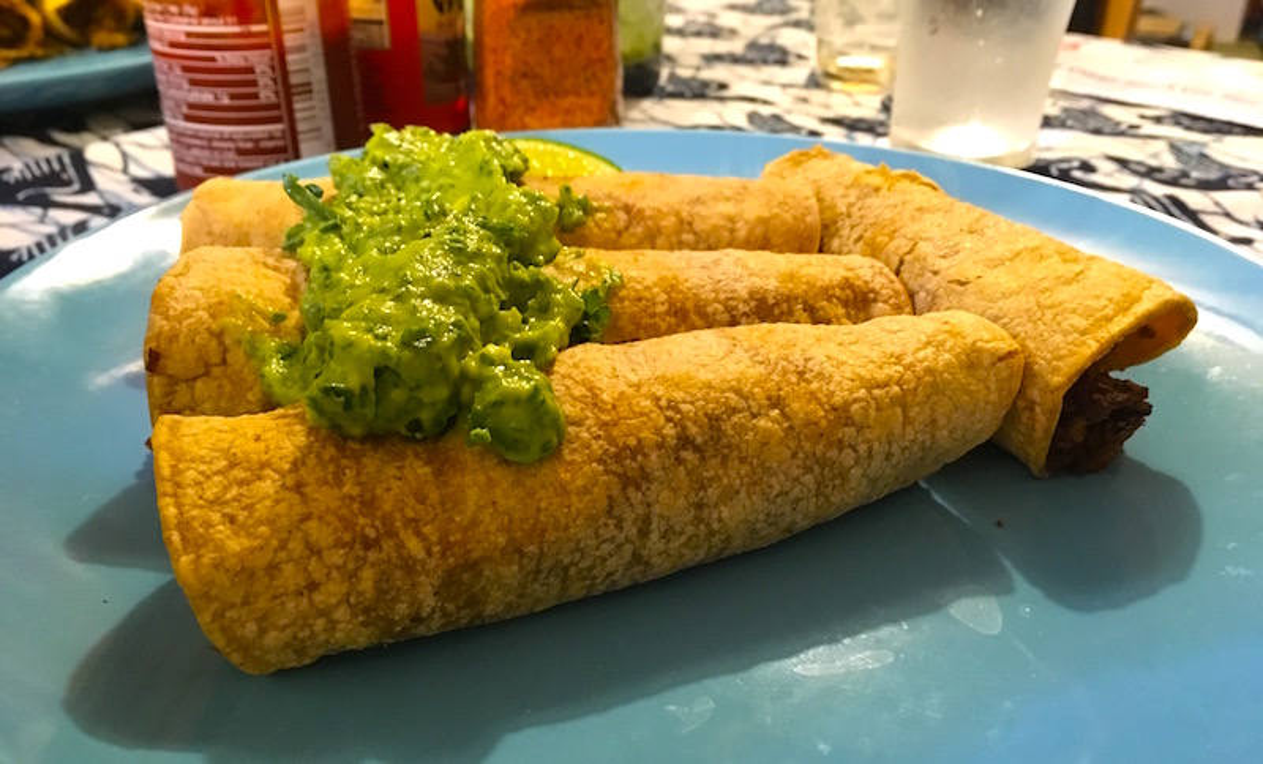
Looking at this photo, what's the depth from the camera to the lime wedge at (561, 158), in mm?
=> Around 351 mm.
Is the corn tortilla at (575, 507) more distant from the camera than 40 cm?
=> No.
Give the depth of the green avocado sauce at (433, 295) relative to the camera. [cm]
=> Around 22.3 cm.
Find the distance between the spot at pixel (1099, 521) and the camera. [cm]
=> Around 24.9 cm.
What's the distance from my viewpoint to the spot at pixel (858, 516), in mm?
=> Around 254 mm.
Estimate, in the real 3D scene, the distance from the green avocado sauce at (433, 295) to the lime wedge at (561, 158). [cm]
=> Around 13.6 cm.
